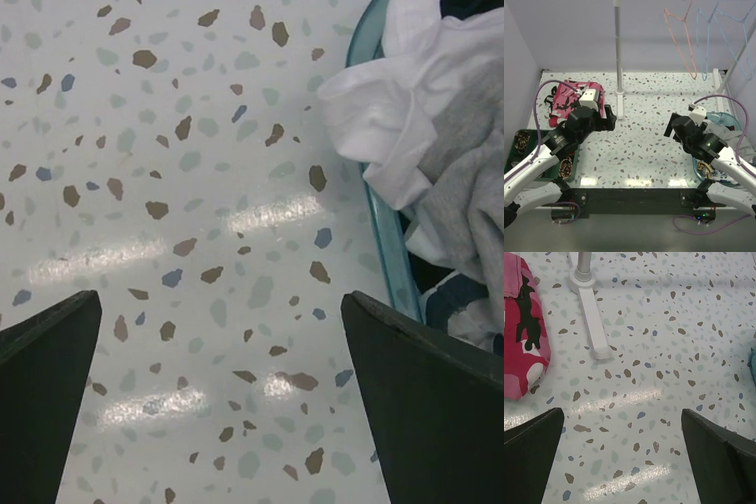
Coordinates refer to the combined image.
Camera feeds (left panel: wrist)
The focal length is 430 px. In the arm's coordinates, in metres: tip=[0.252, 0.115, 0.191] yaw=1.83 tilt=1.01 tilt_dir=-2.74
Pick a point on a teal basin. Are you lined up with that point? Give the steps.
Teal basin: at (384, 238)
Where the gripper would land if lowered straight down: (271, 302)
Error right in the image ≈ 0.070 m
Error up in the image ≈ 0.035 m
Image right, in the arm's axes = (cos(yaw), sin(yaw)) = (cos(1.83), sin(1.83)) = (-0.256, 0.967)
Image up, in the arm's axes = (-sin(yaw), cos(yaw)) = (-0.967, -0.256)
Move = error right × image right + error up × image up = 0.070 × (-0.256, 0.967) + 0.035 × (-0.967, -0.256) = (-0.052, 0.059) m
Goal = tip + move = (0.252, 0.115) + (-0.052, 0.059) = (0.200, 0.174) m
Distance to move = √((-0.052)² + 0.059²) = 0.079 m
Lined up (within 0.02 m)? 0.079 ≥ 0.02, so no
